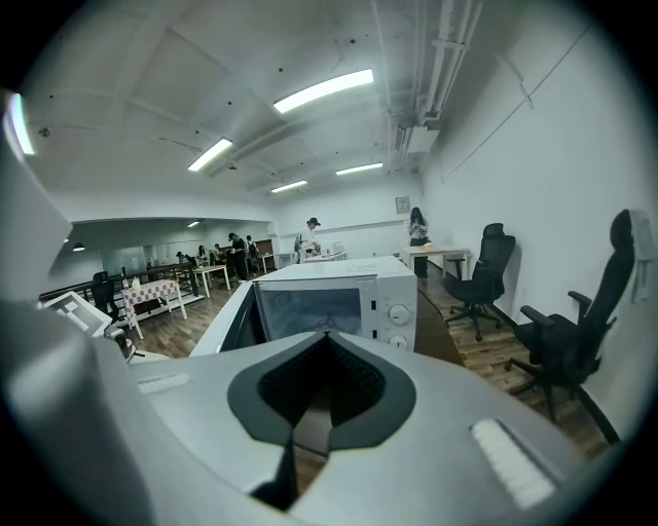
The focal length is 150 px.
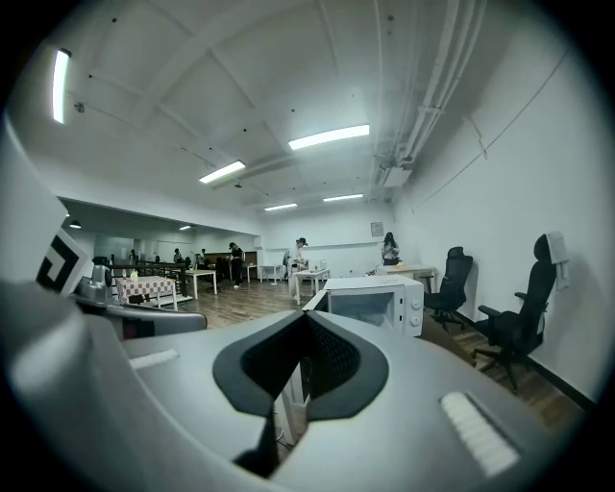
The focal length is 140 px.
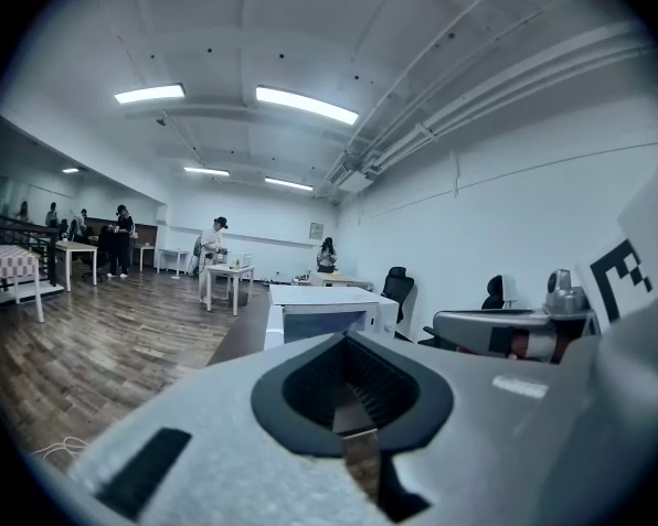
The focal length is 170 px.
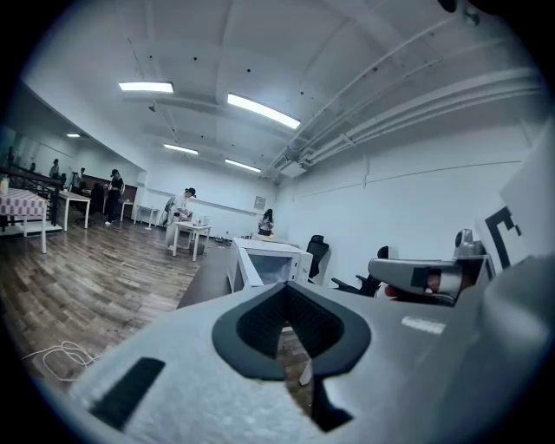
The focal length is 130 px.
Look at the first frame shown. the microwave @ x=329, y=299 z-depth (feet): 2.0
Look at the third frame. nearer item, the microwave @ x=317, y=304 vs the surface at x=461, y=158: microwave @ x=317, y=304
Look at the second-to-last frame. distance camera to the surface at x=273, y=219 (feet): 16.1
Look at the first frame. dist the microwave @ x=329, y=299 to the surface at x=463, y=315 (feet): 5.8
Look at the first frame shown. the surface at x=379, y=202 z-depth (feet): 15.4
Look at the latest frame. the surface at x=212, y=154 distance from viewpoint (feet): 14.3
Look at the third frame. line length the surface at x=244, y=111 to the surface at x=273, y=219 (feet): 10.2
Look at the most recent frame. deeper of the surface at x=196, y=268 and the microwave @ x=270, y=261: surface at x=196, y=268
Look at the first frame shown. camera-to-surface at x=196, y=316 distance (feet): 7.9
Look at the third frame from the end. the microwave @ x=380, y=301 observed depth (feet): 2.4
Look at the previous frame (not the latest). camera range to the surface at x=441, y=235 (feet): 6.0
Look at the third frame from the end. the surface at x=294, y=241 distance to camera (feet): 19.4
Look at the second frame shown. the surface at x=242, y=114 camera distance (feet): 6.7
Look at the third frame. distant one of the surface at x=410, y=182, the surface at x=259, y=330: surface at x=410, y=182
